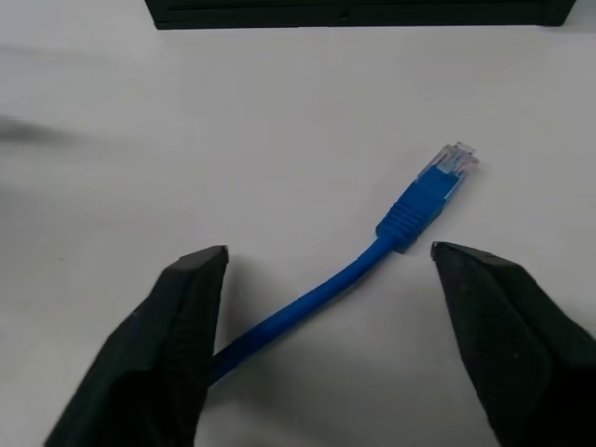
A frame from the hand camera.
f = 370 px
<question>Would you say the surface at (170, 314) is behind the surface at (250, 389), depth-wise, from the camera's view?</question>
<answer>no</answer>
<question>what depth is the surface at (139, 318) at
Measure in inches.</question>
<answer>2.5 inches</answer>
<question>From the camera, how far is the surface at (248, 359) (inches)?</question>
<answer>3.8 inches</answer>
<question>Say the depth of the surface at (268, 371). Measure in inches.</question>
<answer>3.7 inches</answer>
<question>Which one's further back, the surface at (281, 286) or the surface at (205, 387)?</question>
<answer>the surface at (281, 286)</answer>
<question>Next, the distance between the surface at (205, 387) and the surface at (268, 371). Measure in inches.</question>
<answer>0.8 inches</answer>
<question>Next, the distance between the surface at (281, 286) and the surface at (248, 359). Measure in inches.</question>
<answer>0.9 inches</answer>
